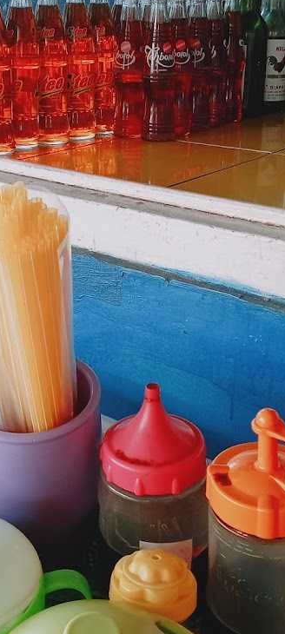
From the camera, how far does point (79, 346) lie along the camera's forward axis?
1.05m

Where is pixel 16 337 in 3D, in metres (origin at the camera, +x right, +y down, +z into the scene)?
(-0.10, 0.02, 0.60)

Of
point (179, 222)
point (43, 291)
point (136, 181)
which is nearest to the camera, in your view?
point (43, 291)

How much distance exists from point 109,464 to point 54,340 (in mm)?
110

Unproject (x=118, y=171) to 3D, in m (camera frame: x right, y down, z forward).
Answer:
(-0.04, -0.21, 1.10)

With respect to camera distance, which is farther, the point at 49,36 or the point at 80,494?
the point at 49,36

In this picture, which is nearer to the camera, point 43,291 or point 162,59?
point 43,291

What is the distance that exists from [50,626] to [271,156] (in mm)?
956

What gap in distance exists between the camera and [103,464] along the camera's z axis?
2.06 feet

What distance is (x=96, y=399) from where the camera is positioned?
27.0 inches

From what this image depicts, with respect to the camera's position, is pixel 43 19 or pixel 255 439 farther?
pixel 43 19

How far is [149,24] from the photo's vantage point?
133 cm

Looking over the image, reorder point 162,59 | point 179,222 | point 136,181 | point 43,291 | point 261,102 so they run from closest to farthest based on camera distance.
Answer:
point 43,291 → point 179,222 → point 136,181 → point 162,59 → point 261,102

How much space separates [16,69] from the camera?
4.31 feet

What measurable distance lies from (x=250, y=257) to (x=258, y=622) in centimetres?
38

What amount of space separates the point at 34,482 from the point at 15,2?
1.02 m

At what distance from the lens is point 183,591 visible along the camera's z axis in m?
0.54

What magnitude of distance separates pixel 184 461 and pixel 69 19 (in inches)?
41.7

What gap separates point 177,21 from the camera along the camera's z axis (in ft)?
4.44

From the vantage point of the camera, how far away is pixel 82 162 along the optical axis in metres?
1.17

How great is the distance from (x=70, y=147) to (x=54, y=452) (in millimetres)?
809

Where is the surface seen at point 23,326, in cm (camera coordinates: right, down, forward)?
(-9, 1, 59)

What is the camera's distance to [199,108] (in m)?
1.51
